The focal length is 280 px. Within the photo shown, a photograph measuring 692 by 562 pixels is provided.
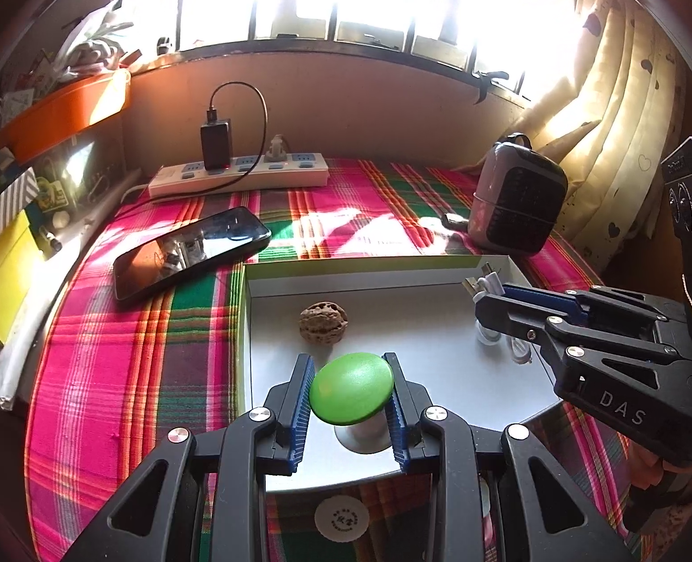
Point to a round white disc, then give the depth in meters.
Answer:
(342, 519), 0.094 meters

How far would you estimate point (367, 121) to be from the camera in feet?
1.459

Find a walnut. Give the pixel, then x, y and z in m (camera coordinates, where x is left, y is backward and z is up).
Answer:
(324, 323), at (0.013, -0.170, -0.026)

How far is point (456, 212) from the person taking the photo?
367 millimetres

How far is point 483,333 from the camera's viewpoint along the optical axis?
0.195m

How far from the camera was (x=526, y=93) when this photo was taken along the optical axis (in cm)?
40.9

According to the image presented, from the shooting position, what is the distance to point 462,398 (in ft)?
0.546

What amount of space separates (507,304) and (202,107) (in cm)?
52.2

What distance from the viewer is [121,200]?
12.01 inches

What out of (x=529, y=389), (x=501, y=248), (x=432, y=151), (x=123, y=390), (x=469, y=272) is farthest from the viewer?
(x=432, y=151)

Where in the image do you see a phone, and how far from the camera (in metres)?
(190,252), 0.222 metres

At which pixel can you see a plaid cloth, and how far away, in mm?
[123,367], 145 mm

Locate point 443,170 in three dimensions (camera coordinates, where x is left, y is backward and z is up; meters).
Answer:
(-0.200, -0.507, 0.229)

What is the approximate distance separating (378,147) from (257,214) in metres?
0.305

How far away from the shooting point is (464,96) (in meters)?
0.415

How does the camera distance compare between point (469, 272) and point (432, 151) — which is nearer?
point (469, 272)

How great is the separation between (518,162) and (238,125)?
0.438 metres

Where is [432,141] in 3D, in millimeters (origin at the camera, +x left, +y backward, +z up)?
(-173, -483, 280)

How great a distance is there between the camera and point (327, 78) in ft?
1.243

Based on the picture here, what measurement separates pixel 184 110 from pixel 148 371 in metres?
0.449

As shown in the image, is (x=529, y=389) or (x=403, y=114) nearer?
(x=529, y=389)
